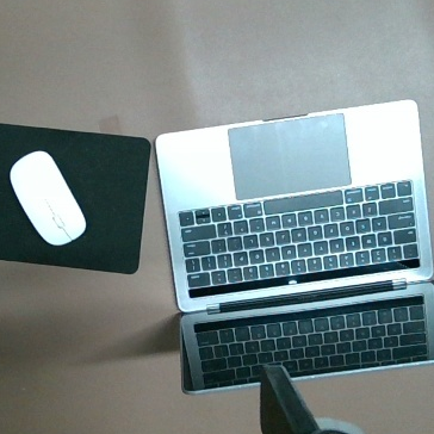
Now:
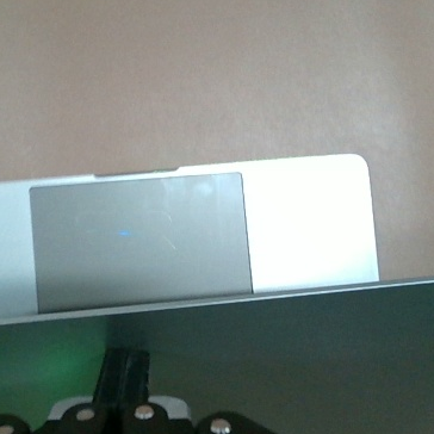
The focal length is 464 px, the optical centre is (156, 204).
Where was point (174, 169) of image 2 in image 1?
[305, 115]
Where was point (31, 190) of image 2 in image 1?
[228, 130]
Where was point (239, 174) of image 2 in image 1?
[342, 114]
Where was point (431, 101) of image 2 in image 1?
out of view
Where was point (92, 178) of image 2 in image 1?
[261, 122]
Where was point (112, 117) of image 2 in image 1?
[268, 87]
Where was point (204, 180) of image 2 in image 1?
[322, 119]
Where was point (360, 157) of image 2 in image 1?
[413, 101]
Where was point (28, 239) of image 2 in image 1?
[227, 157]
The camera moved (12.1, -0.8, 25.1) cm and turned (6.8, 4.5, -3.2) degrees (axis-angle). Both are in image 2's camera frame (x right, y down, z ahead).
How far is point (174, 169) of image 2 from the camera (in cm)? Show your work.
Same point in image 1: (305, 115)
Lens distortion: small
With the camera's turn undone = (305, 115) rotated by (-6.8, -4.5, 3.2) degrees = (267, 179)
Parallax in x = 267 - 174 = 93 px
Pixels from centre = 267 - 156 = 111 px
Depth = (focal length × move right - pixels from centre × move ahead) / parallax = (464 × 12.1 - 111 × 25.1) / 93 = (5614.4 - 2786.1) / 93 = 2828.3 / 93 = 30.4 cm
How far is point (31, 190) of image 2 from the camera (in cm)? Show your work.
Same point in image 1: (228, 130)
Lens distortion: small
With the camera's turn undone = (228, 130) rotated by (-6.8, -4.5, 3.2) degrees = (193, 189)
Parallax in x = 193 - 31 = 162 px
Pixels from centre = 193 - 156 = 37 px
Depth = (focal length × move right - pixels from centre × move ahead) / parallax = (464 × 12.1 - 37 × 25.1) / 162 = (5614.4 - 928.7) / 162 = 4685.7 / 162 = 28.9 cm
